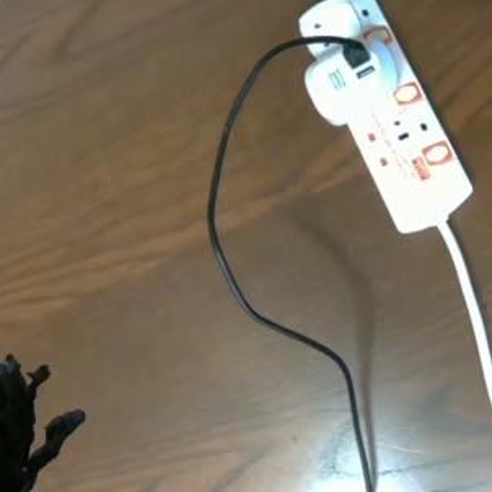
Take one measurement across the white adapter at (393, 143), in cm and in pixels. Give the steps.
Real size: about 20.7 cm
Opposite edges: (319, 3), (436, 223)
Size in the image = sqrt((436 - 319)^2 + (223 - 3)^2) = 249 px
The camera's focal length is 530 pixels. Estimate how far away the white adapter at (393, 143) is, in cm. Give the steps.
Distance from the camera = focal length * real size / size in the image = 530 * 20.7 / 249 = 44.1 cm
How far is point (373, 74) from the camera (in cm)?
39.9
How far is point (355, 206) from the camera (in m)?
0.448
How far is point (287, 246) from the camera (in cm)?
46.1
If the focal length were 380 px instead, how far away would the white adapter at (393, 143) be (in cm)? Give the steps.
Distance from the camera = focal length * real size / size in the image = 380 * 20.7 / 249 = 31.6 cm
